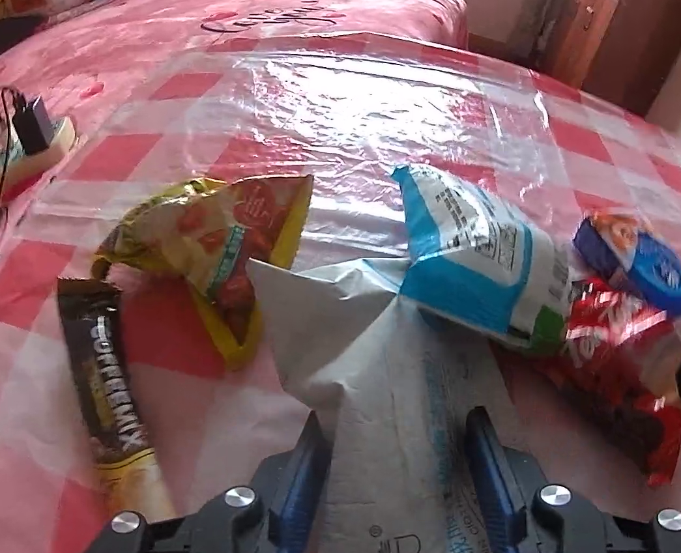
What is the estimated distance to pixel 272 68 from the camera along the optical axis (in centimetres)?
32.2

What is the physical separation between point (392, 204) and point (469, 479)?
0.14m

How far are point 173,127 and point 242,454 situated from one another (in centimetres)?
23.5

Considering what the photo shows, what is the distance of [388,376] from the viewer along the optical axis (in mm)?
100

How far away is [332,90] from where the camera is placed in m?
0.29

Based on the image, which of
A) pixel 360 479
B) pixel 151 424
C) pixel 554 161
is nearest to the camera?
pixel 360 479

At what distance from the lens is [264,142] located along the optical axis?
24.2 centimetres

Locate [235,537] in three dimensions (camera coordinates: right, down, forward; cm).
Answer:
(-2.2, 4.8, 6.2)

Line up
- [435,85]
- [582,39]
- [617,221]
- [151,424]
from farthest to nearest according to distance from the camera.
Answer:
[582,39]
[435,85]
[617,221]
[151,424]

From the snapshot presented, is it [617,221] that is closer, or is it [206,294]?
[206,294]

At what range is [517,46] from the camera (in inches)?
77.73

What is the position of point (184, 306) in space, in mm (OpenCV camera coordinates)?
(-68, 11, 164)

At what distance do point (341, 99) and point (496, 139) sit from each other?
117mm

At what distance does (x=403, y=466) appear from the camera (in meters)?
0.09

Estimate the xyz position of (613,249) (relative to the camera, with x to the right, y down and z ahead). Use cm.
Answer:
(13.1, -1.6, 16.2)

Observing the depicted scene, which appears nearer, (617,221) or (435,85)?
(617,221)

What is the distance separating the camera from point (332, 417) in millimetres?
98

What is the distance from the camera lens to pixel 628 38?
0.95 meters

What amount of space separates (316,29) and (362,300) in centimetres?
71.8

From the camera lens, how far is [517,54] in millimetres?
2003

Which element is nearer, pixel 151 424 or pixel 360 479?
pixel 360 479

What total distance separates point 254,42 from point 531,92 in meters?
0.29

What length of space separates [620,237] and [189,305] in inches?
8.22
